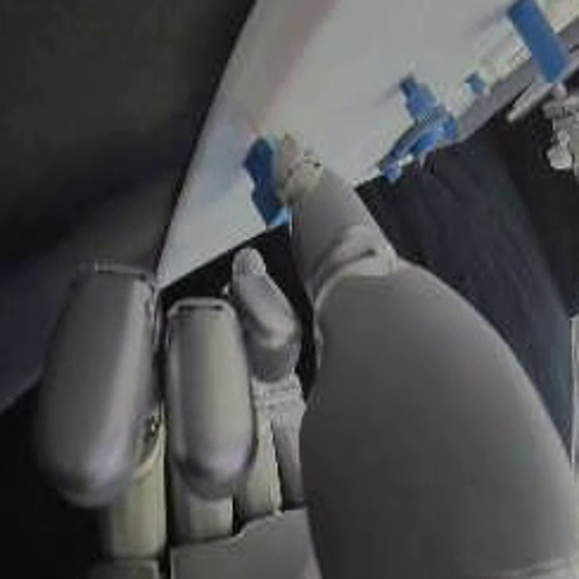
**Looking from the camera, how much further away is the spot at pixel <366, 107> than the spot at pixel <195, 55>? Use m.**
The front-to-back separation from the spot at pixel <195, 55> back to the spot at pixel <366, 107> is 0.055 metres.

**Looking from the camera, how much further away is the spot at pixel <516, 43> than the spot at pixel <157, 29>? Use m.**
The front-to-back separation from the spot at pixel <157, 29> back to the spot at pixel <516, 43> is 0.121 metres.

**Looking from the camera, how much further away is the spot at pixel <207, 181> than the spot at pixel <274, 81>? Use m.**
The front-to-back separation from the spot at pixel <274, 81> back to the spot at pixel <207, 181> is 0.045 metres.

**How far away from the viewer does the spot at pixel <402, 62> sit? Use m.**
The depth of the spot at pixel <402, 62> is 0.109 metres.

